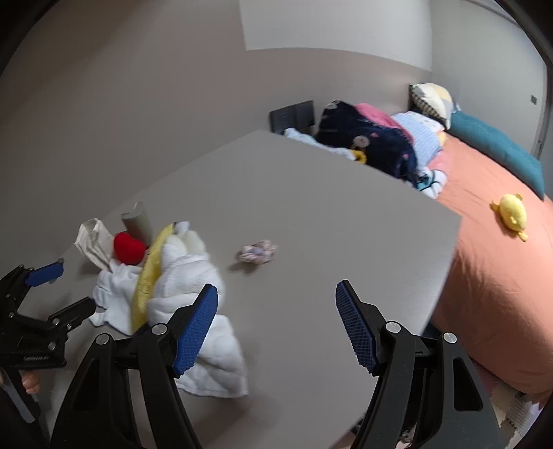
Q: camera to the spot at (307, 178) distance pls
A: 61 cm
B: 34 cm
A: B
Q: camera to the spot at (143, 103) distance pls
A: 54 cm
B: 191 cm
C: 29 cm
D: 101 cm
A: C
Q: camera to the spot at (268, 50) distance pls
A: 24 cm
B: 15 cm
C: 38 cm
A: C
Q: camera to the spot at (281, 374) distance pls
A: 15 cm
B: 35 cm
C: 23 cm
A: A
